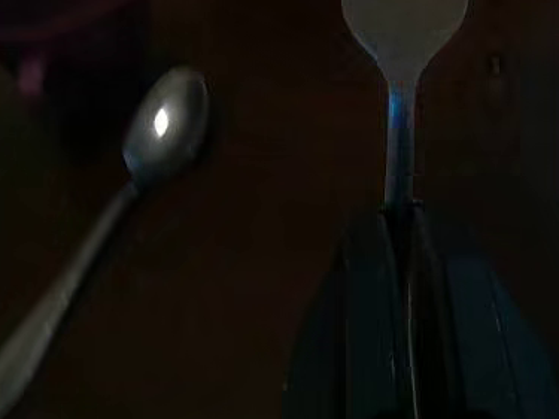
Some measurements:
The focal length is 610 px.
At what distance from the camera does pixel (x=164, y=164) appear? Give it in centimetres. 29.2 centimetres
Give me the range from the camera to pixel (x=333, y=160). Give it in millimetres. 284 millimetres
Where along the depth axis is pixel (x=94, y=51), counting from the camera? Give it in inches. 12.2 inches
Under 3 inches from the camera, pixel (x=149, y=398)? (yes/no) No
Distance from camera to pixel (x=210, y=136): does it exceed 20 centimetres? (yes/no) Yes
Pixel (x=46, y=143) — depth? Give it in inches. 13.2 inches
